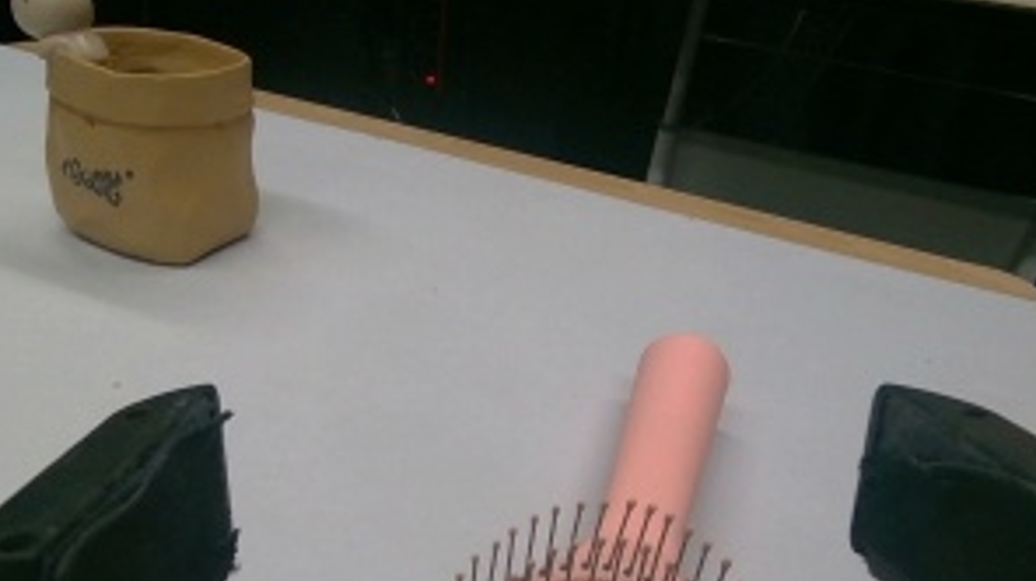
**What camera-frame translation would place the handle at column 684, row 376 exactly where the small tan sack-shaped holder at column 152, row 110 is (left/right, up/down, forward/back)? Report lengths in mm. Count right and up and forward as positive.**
-182, 97, 45

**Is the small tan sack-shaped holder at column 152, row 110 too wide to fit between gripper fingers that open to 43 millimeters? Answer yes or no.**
yes

